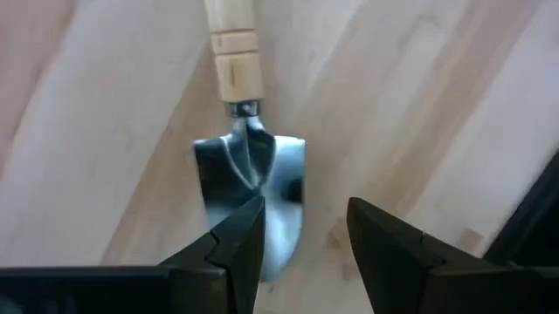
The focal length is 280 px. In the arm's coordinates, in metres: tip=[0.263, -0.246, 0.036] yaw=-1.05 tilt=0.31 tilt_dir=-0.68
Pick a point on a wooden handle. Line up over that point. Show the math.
Wooden handle: pixel (228, 27)
Spot straight below the gripper: (283, 183)
Offset right in the picture ≈ -0.024 m
Offset up in the picture ≈ 0.070 m
Picture right, in the arm's axes = (cos(yaw), sin(yaw)) = (cos(-1.05), sin(-1.05)) = (0.498, -0.867)
Picture up, in the arm's axes = (-sin(yaw), cos(yaw)) = (0.867, 0.498)
Move = offset right × picture right + offset up × picture up = -0.024 × (0.498, -0.867) + 0.070 × (0.867, 0.498) = (0.049, 0.056) m
Goal = tip + move = (0.263, -0.246) + (0.049, 0.056) = (0.312, -0.190) m
Length of the move = √(0.049² + 0.056²) = 0.074 m
Lined up to begin with (within 0.02 m)? 0.074 ≥ 0.02, so no
